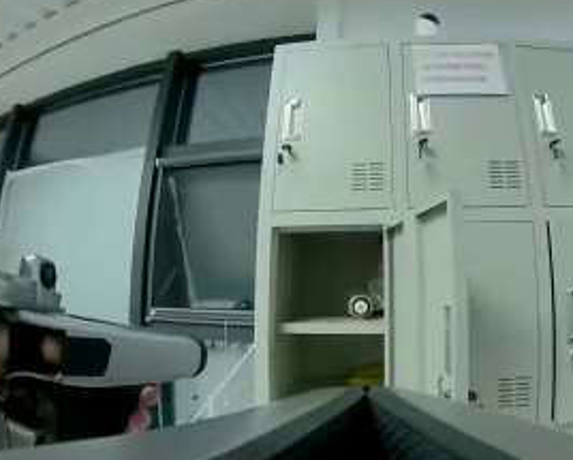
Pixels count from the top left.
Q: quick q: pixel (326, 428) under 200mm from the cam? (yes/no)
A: Yes
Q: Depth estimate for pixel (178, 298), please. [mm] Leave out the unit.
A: 1765
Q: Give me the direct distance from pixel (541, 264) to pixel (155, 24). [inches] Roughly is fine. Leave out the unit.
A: 84
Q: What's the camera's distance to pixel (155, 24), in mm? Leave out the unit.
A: 1692
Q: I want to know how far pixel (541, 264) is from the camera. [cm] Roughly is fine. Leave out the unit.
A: 51
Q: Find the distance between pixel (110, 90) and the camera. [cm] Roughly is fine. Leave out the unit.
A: 221
